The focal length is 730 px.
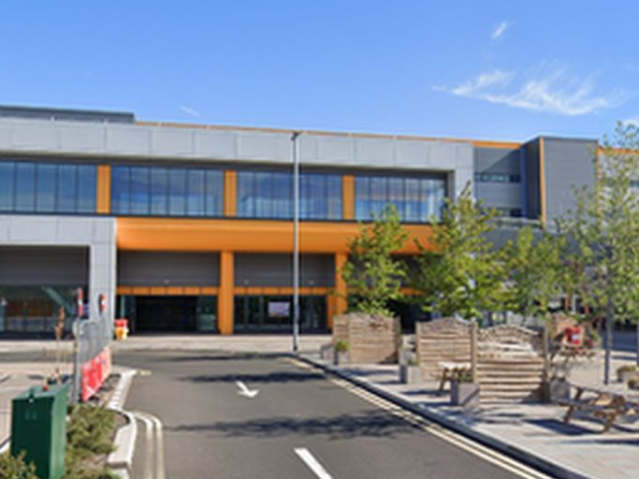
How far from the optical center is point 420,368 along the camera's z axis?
1977 cm

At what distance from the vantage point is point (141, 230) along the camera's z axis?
43735 mm

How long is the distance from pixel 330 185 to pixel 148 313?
1481 cm

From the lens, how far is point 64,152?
42607mm

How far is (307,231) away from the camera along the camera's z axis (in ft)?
150

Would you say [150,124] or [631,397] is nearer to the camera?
[631,397]

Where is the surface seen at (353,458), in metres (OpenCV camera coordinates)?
(0.51, 3.30, 10.96)

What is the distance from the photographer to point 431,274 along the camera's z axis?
22.2m

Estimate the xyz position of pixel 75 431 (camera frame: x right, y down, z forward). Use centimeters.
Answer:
(-361, 284, 1069)

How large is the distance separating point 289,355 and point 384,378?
37.3 ft

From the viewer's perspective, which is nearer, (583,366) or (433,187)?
(583,366)

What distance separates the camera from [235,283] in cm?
4818

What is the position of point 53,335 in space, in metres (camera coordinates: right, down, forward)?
(-16.30, 5.88, 44.34)

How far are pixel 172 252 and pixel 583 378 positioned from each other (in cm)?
3059

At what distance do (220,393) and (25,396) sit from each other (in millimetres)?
10045

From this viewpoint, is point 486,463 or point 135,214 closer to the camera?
point 486,463

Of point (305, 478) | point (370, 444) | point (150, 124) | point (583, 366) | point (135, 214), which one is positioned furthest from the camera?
point (150, 124)

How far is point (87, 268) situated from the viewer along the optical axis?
46028mm

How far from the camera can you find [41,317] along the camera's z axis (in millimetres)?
45502

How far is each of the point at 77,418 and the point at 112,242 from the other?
32.3 metres

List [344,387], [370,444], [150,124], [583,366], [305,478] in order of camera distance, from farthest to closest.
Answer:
[150,124] > [583,366] > [344,387] > [370,444] > [305,478]

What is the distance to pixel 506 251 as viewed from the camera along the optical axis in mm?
22897

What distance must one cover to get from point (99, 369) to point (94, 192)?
26485mm
